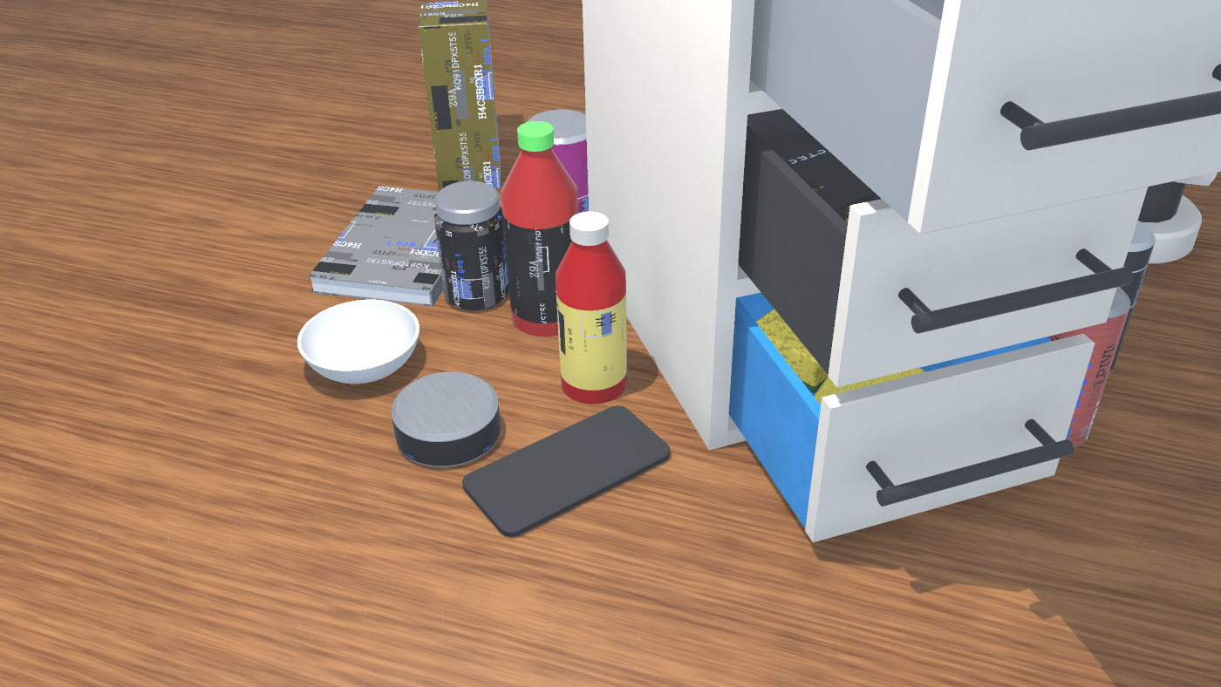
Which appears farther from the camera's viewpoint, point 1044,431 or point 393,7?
point 393,7

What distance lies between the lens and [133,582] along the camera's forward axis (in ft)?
2.57

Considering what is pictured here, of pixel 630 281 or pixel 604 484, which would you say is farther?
pixel 630 281

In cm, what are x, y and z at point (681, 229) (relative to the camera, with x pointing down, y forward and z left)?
(-8.6, 83.8, -5.4)

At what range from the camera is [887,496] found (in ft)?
2.37

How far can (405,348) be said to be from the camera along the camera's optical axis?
0.98 meters

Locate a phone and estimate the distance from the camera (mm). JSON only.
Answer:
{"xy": [564, 470], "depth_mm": 856}

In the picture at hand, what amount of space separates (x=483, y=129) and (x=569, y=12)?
0.55m

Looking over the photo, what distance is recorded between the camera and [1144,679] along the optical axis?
706 millimetres

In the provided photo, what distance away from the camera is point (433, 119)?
117.6 centimetres

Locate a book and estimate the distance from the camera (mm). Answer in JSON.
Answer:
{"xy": [385, 251], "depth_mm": 1095}

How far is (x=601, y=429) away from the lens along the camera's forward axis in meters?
0.89

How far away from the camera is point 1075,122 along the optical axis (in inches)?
20.15

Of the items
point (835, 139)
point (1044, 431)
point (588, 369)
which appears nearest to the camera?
point (835, 139)

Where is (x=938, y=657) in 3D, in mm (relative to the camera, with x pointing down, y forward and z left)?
(204, 721, -213)

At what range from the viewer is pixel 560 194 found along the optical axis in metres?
0.94

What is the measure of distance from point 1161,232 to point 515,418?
65.0 centimetres

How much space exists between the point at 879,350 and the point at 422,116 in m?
0.86

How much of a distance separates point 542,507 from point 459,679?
0.500 feet
